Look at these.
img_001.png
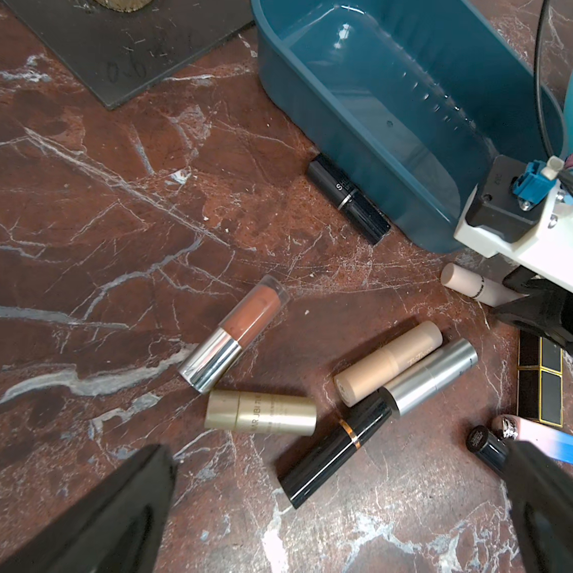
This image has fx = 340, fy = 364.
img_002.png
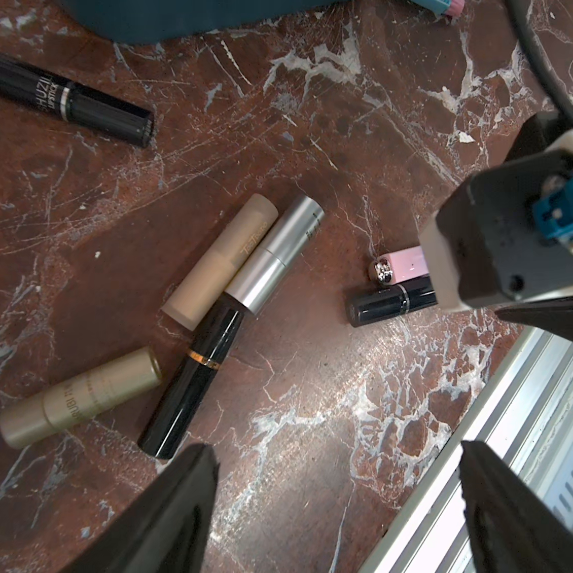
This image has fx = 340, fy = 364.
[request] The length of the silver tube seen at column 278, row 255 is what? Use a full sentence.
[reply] In the real world, the longest dimension of the silver tube seen at column 278, row 255 is about 0.074 metres.
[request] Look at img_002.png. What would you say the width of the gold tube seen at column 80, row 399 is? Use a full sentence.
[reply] For the gold tube seen at column 80, row 399, the width is 0.020 metres.
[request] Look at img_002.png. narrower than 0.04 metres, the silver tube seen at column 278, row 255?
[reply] yes
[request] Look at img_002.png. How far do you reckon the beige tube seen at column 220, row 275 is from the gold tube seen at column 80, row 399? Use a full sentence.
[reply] distance from the beige tube seen at column 220, row 275 to the gold tube seen at column 80, row 399 is roughly 0.084 metres
